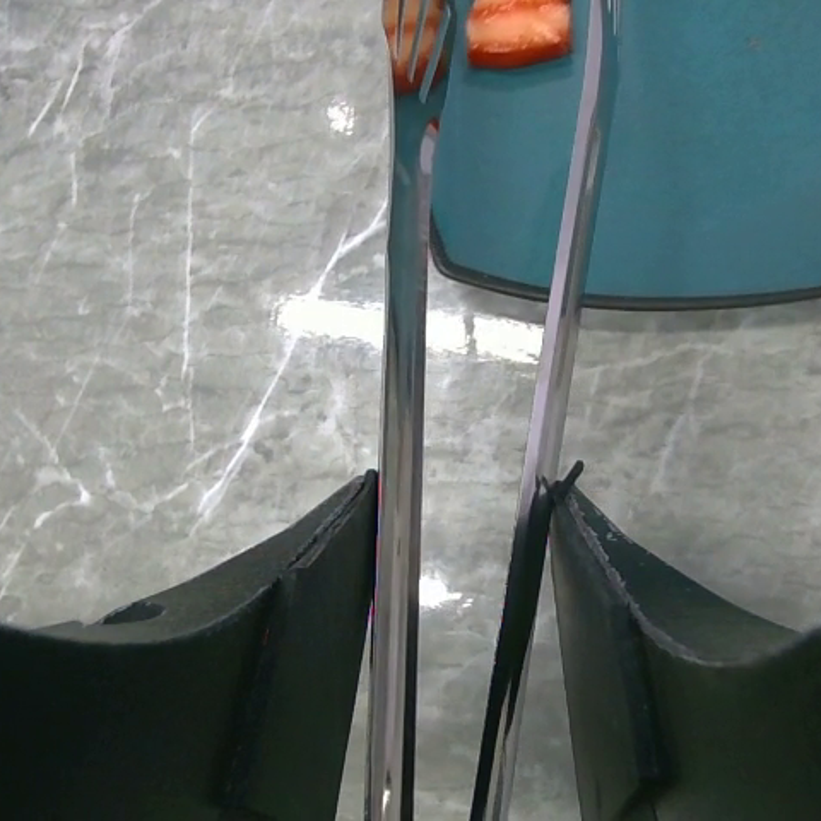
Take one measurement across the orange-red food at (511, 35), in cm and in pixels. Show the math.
Real size ≈ 3.4 cm
Endpoints: (467, 35), (572, 35)
Apparent size = 572 - 467 = 105 px
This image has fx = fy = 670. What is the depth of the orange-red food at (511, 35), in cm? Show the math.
Depth = focal length * real size / apparent size = 670 * 3.4 / 105 = 21.7 cm
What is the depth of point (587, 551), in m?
0.101
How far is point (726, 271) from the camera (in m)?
0.206
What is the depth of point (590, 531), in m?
0.110
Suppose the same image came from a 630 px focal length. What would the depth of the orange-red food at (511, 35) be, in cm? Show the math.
Depth = focal length * real size / apparent size = 630 * 3.4 / 105 = 20.4 cm
